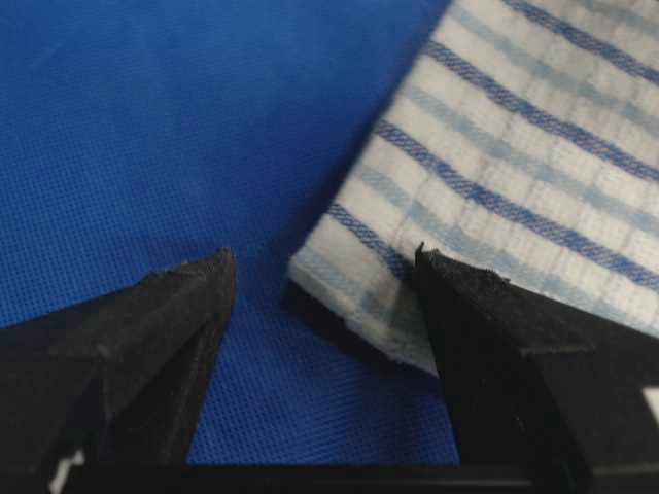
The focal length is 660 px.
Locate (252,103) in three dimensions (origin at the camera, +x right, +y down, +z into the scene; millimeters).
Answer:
(-18, -38, 181)

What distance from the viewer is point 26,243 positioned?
166 millimetres

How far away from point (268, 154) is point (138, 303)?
71mm

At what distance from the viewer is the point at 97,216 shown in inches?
6.66

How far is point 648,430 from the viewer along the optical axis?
80 mm

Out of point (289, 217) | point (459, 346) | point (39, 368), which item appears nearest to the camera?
point (39, 368)

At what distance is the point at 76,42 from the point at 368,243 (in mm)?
101

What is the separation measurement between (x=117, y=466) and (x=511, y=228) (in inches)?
4.45

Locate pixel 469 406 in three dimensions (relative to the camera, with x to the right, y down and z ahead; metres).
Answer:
(0.029, 0.031, 0.126)

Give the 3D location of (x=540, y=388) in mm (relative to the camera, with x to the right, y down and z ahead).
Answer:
(30, 20, 88)

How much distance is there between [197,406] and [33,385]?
5.4 centimetres

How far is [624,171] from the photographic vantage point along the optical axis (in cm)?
17.1

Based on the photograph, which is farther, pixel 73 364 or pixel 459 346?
pixel 459 346

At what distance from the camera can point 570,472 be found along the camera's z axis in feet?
0.265

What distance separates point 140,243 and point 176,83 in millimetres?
47

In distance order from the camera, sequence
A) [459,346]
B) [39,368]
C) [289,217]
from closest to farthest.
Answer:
[39,368] → [459,346] → [289,217]

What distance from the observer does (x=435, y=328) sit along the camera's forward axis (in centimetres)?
14.3

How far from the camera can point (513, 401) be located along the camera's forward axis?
3.81 inches

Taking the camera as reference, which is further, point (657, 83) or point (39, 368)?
point (657, 83)

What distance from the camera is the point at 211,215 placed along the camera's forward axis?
0.170m

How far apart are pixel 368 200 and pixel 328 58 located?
0.047 m

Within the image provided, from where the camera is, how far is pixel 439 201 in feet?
0.550
